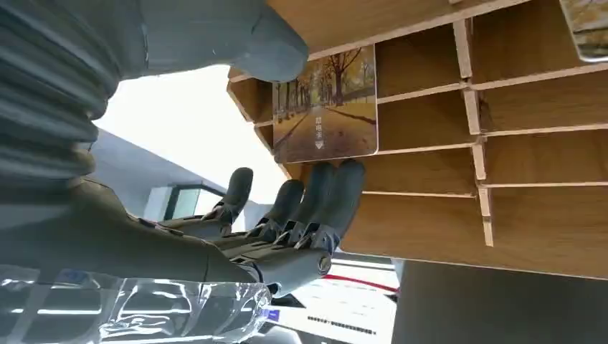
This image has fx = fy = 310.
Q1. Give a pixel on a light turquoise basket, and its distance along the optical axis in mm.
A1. I can't see the light turquoise basket here.

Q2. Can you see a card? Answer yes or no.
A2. Yes.

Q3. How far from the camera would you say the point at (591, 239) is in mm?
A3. 154 millimetres.

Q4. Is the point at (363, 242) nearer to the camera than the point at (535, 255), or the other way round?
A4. The point at (535, 255).

